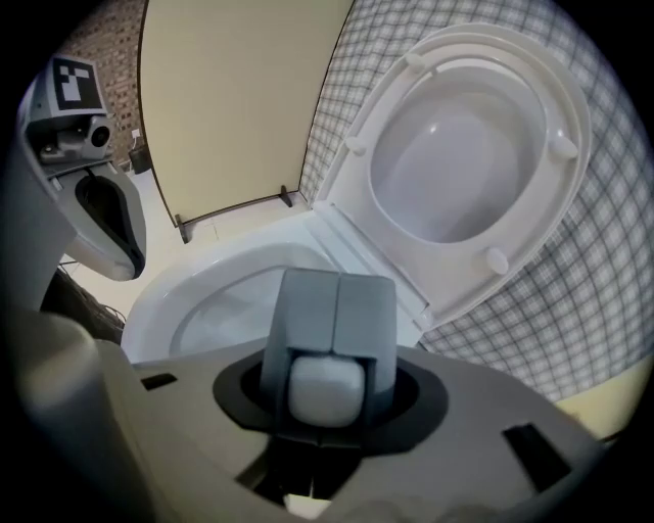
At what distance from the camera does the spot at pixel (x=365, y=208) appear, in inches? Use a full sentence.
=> From the lens, the spot at pixel (x=365, y=208) is about 11.4 in away.
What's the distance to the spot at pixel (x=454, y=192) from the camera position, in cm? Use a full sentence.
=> The spot at pixel (x=454, y=192) has a depth from the camera of 20.5 cm.
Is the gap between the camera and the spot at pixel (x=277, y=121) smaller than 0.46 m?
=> nope
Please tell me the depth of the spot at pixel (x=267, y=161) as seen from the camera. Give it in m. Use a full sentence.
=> The spot at pixel (x=267, y=161) lies at roughly 0.822 m from the camera.
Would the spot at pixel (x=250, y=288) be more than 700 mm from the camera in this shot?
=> nope
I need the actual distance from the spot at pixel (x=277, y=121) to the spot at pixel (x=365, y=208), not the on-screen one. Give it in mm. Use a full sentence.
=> The estimated distance from the spot at pixel (x=365, y=208) to the spot at pixel (x=277, y=121) is 838 mm.
